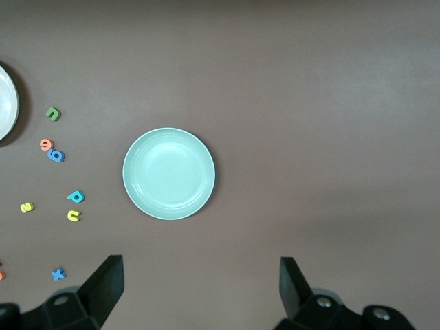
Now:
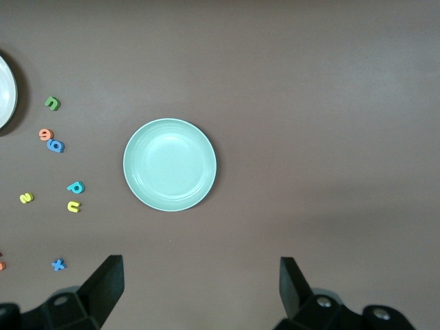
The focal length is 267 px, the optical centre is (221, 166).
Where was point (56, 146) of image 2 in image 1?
[56, 155]
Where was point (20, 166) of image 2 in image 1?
[21, 176]
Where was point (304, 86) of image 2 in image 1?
[301, 95]
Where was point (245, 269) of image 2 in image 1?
[244, 277]
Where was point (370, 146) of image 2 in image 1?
[368, 153]
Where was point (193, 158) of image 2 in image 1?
[192, 167]
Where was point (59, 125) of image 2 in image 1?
[60, 135]
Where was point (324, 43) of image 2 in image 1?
[320, 53]
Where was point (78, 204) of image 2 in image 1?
[77, 213]
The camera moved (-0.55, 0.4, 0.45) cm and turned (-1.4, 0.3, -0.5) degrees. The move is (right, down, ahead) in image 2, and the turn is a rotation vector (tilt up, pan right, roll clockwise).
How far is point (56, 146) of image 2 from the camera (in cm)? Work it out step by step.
Same point in image 1: (56, 155)
Lens distortion: small
Corrected for the turn = (56, 155) rotated by (1.4, -0.3, 0.5) degrees = (54, 147)
Shift in x = 54 - 56 = -2 px, too small to triangulate
Depth ≈ 58.6 cm
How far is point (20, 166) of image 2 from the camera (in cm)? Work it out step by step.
Same point in image 1: (21, 176)
Lens distortion: small
Corrected for the turn = (21, 176) rotated by (1.4, -0.3, 0.5) degrees = (19, 168)
Shift in y = 168 - 166 = 2 px, too small to triangulate
Depth ≈ 59.7 cm
